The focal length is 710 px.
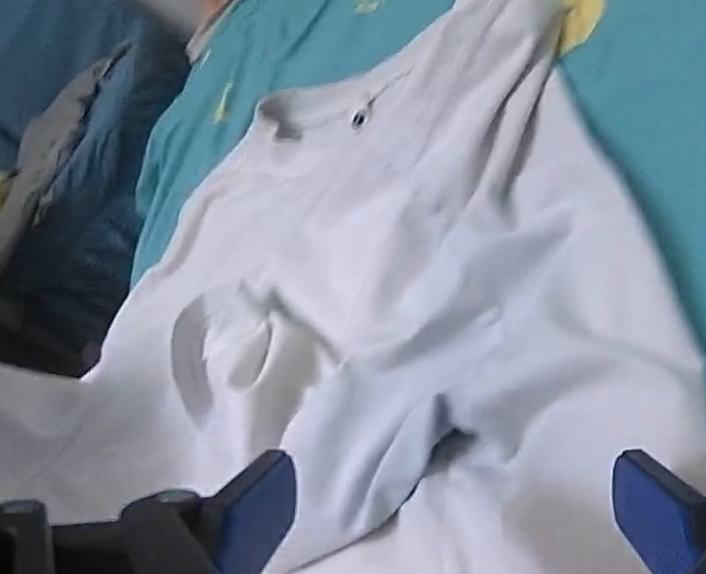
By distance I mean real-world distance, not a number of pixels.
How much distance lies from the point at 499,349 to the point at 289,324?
129mm

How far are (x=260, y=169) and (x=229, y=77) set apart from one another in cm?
20.8

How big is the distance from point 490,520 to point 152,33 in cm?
114.5

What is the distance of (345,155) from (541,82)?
0.492ft

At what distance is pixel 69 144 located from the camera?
3.179 ft

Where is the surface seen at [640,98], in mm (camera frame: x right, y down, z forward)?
(126, -86, 290)

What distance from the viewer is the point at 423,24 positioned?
45.5 centimetres

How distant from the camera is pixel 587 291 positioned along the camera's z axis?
22.5 cm

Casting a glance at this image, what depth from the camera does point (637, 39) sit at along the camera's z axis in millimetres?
309

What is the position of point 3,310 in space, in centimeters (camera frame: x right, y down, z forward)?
(-57.9, 3.6, 106.8)

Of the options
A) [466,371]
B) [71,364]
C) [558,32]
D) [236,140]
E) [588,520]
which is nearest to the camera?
[588,520]

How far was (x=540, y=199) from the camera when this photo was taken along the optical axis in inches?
10.69

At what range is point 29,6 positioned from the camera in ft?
3.756

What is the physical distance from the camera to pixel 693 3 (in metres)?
0.297

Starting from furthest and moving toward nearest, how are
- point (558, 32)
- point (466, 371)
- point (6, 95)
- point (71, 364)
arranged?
1. point (6, 95)
2. point (71, 364)
3. point (558, 32)
4. point (466, 371)

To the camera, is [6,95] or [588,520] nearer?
[588,520]

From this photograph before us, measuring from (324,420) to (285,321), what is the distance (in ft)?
0.246

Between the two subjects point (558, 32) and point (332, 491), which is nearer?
point (332, 491)

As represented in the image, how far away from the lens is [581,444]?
20.2 cm

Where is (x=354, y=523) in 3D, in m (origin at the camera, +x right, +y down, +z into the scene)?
(-0.001, 0.088, 0.256)

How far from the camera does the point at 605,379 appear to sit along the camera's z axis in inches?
7.96

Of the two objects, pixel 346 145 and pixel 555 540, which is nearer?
pixel 555 540

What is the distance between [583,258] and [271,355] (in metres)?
0.149
